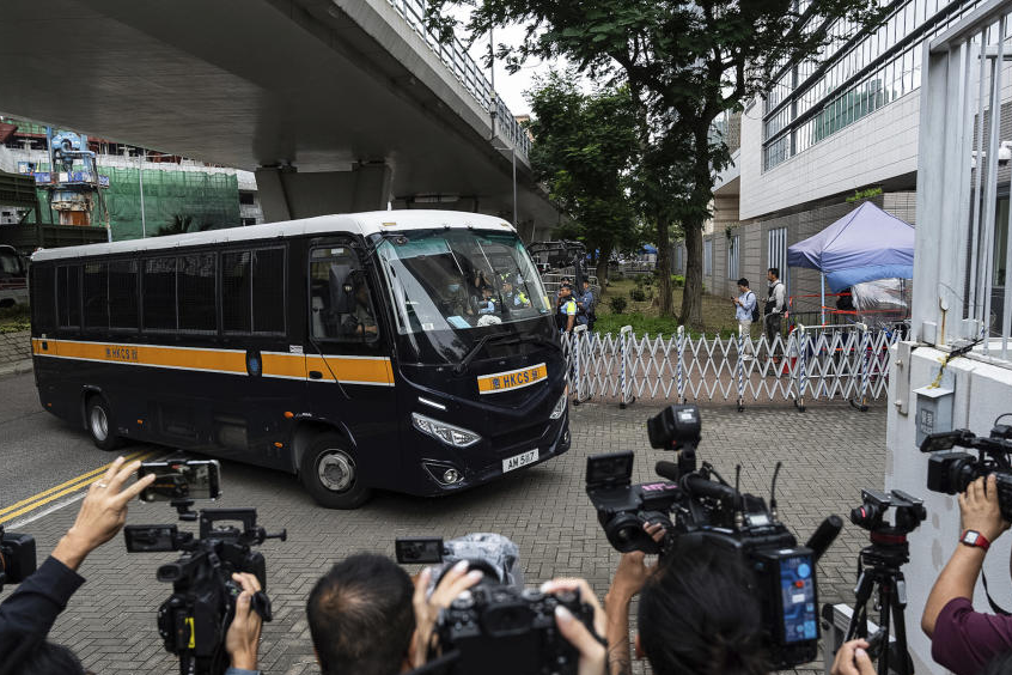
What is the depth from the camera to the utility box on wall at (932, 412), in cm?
406.2
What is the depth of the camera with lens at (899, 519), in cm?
267.2
